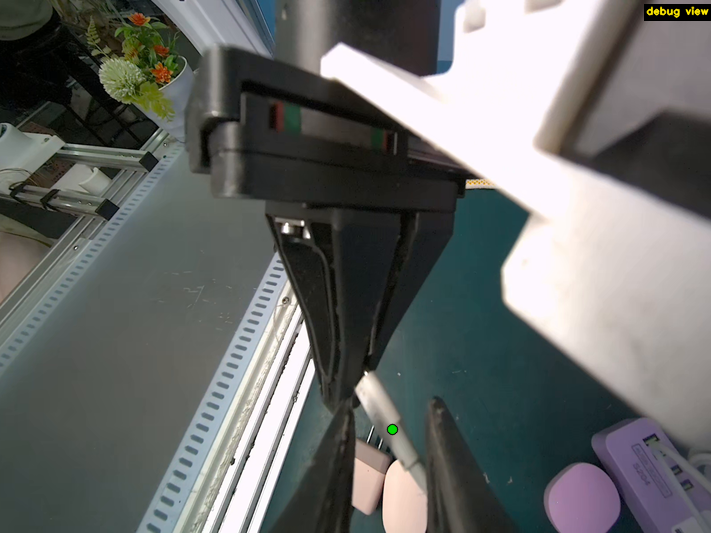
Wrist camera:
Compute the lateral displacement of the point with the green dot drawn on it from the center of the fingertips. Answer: right 2 mm
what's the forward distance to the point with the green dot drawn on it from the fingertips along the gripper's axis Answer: about 6 mm
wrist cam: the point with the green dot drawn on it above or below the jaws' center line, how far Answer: down 13 mm
